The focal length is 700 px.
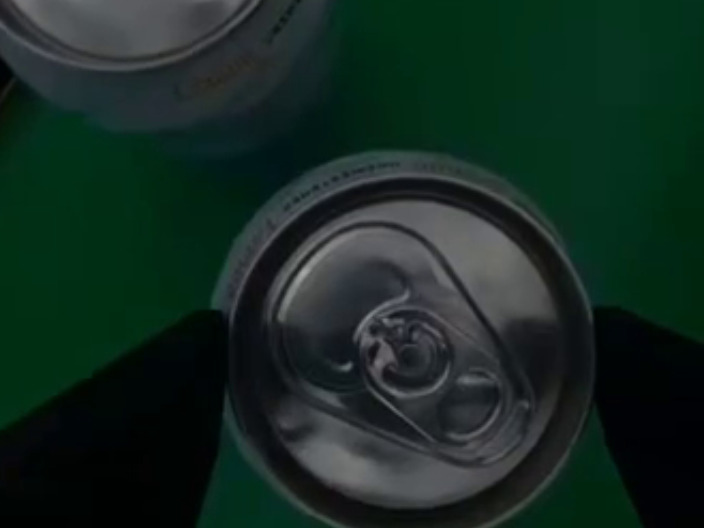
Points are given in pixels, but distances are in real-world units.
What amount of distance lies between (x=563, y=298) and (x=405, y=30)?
141 millimetres

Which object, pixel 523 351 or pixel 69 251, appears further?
pixel 69 251

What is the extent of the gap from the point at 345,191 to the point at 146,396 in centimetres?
4.4

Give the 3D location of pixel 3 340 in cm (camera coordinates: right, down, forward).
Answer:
(-11.4, 2.5, 22.4)

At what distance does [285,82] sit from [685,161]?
156mm

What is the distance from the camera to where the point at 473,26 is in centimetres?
21.9

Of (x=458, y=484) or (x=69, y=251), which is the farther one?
(x=69, y=251)

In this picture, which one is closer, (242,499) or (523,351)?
(523,351)

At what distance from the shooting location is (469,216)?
104 mm

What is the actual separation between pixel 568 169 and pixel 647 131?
0.092 ft

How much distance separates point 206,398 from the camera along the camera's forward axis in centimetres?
9.3

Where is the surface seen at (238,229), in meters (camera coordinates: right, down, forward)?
(-0.037, -0.011, 0.222)

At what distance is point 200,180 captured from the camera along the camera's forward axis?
221 mm

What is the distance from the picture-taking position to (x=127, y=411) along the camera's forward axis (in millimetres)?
71

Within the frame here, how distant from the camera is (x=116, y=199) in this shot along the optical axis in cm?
22.2

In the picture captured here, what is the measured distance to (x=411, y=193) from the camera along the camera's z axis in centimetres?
10.4

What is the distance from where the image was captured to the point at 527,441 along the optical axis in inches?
4.05

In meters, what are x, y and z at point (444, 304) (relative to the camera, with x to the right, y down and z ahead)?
(0.013, 0.006, 0.103)

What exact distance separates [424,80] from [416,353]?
13.8cm

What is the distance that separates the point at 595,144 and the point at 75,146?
0.550ft

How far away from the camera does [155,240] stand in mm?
223
